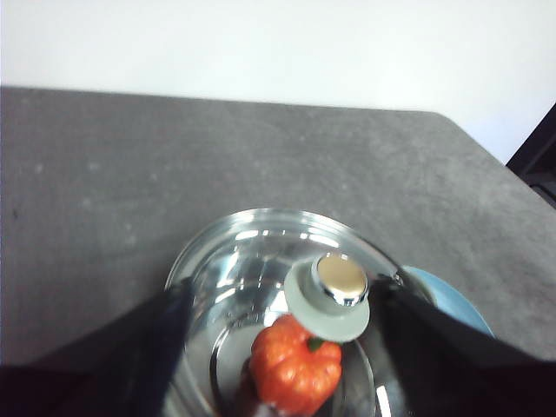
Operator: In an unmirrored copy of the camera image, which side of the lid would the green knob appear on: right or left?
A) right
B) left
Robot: A) right
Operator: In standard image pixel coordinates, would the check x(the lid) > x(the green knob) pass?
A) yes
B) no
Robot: B) no
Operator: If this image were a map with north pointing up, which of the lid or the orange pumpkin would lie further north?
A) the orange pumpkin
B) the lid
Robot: B) the lid
